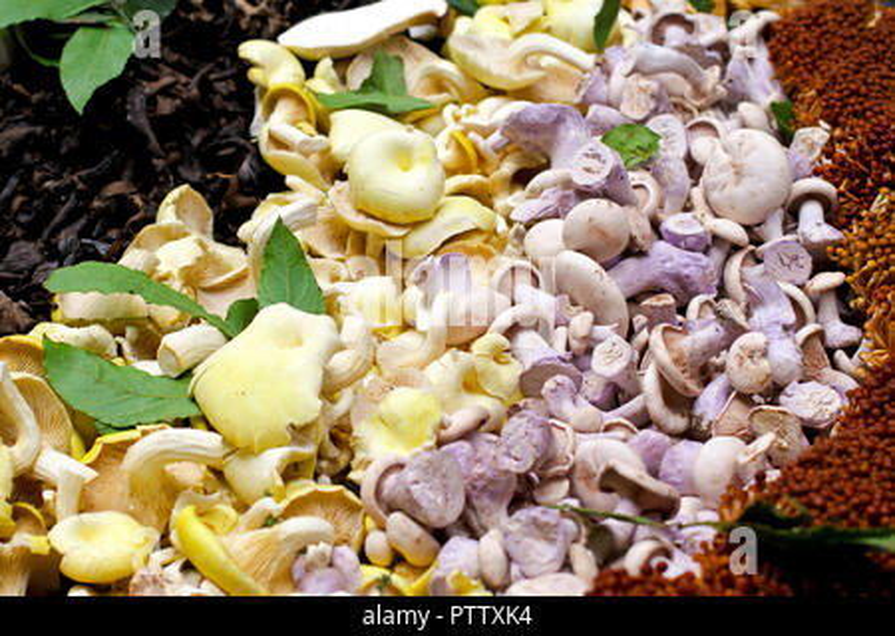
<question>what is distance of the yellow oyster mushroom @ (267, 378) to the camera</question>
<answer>Roughly 26.9 inches.</answer>
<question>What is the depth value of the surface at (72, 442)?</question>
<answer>Roughly 28.1 inches.</answer>
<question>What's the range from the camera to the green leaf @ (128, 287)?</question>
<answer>Roughly 28.9 inches.</answer>
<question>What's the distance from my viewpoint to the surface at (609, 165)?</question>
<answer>Roughly 30.2 inches.</answer>
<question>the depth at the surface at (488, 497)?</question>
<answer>Roughly 26.4 inches.</answer>
